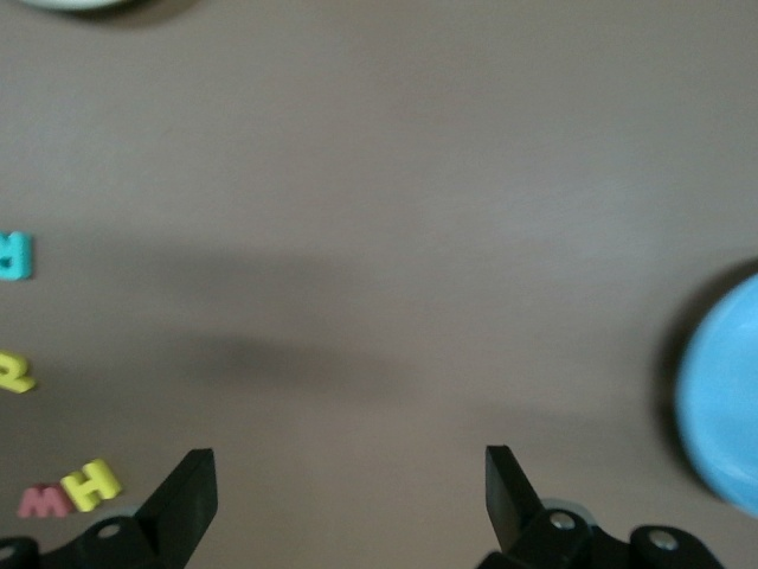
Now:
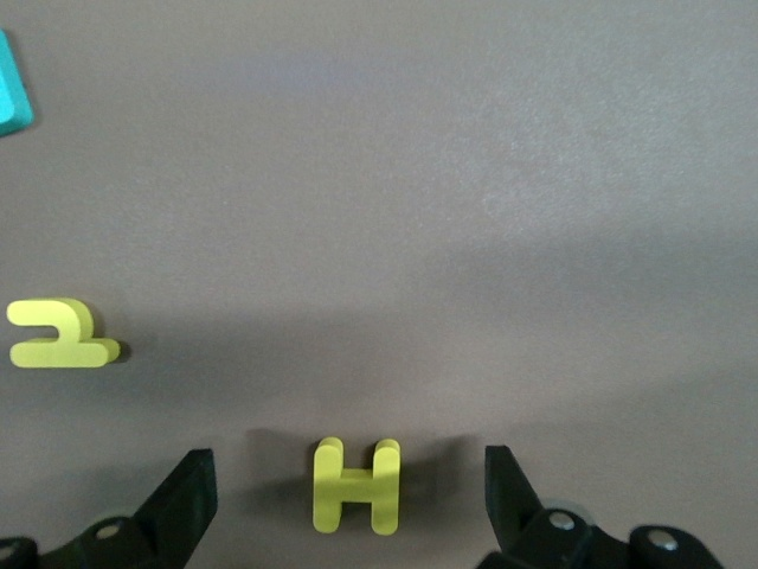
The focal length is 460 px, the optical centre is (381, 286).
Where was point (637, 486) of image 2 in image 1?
[242, 524]
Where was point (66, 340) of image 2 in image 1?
[10, 377]
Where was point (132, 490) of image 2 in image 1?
[16, 448]
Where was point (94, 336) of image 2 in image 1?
[24, 375]
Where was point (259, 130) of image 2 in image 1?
[125, 316]
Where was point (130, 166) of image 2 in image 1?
[64, 309]
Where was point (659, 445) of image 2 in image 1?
[256, 509]
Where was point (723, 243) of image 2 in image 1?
[309, 434]
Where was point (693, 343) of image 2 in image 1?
[284, 471]
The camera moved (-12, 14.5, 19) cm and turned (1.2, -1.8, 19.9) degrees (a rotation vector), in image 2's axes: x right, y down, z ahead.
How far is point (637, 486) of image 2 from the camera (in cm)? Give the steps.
Match in image 1: (242, 524)
Lens distortion: small
With the camera's turn undone = (242, 524) rotated by (-1.2, 1.8, -19.9) degrees = (347, 566)
Disparity in x = 347 - 637 = -290 px
Pixels from centre = 347 - 381 = -34 px
Depth = (focal length * move right - pixels from centre * move ahead) / disparity = (460 * (-12) - (-34) * 19) / (-290) = (-5520 - (-646)) / (-290) = -4874 / (-290) = 16.8 cm
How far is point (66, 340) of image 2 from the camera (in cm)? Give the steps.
Match in image 1: (10, 377)
Lens distortion: small
With the camera's turn undone = (10, 377) rotated by (-1.2, 1.8, -19.9) degrees = (84, 501)
Disparity in y = 501 - 340 = 161 px
Pixels from centre = 501 - 286 = 215 px
Depth = (focal length * move down - pixels from centre * move ahead) / disparity = (460 * 14.5 - 215 * 19) / 161 = (6670 - 4085) / 161 = 2585 / 161 = 16.1 cm
